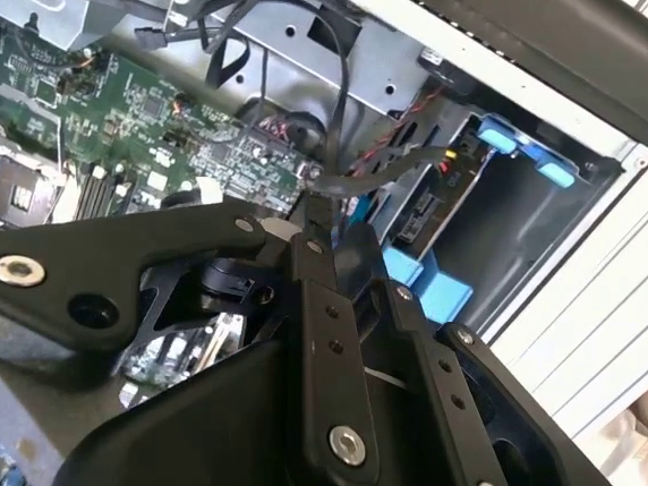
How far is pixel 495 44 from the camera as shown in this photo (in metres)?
0.170

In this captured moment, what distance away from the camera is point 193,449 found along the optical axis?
0.197 feet

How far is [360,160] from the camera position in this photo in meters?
0.291

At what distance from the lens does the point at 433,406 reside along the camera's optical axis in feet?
0.264

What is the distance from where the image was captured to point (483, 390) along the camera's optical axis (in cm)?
10.4

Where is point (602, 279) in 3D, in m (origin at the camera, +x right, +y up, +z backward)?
(0.244, -0.032, -0.393)

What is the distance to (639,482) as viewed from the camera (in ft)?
1.679

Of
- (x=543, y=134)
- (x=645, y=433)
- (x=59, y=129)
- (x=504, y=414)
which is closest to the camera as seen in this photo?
(x=504, y=414)

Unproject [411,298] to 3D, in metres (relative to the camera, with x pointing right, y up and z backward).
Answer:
(0.024, -0.015, -0.123)

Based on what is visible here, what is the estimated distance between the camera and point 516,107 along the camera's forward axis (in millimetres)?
194

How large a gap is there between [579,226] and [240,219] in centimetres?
16.2

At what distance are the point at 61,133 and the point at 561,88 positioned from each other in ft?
1.045

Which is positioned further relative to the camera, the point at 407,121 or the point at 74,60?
the point at 74,60

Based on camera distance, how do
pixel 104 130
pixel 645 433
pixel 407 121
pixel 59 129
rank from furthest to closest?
1. pixel 645 433
2. pixel 104 130
3. pixel 59 129
4. pixel 407 121

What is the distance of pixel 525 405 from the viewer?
0.098 m

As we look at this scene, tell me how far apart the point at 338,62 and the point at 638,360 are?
0.408 metres

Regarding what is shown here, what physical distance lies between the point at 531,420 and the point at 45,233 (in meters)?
0.101

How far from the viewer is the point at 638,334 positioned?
416 mm

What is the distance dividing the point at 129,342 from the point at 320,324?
0.034 meters

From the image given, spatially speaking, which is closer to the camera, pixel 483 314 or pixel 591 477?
pixel 591 477

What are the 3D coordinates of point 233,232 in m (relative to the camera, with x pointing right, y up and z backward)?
(-0.021, 0.002, -0.106)

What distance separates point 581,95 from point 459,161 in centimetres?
5.2

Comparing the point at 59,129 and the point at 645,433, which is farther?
the point at 645,433
